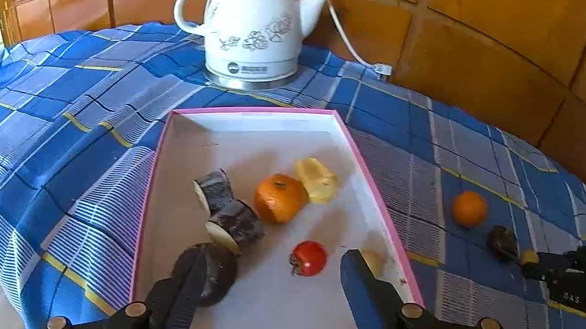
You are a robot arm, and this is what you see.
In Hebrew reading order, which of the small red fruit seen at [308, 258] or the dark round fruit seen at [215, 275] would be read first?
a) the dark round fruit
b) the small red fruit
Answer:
b)
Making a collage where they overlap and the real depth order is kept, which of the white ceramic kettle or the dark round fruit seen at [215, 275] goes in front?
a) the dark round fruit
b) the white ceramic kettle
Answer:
a)
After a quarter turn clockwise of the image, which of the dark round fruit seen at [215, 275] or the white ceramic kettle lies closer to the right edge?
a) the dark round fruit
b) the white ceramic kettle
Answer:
b)
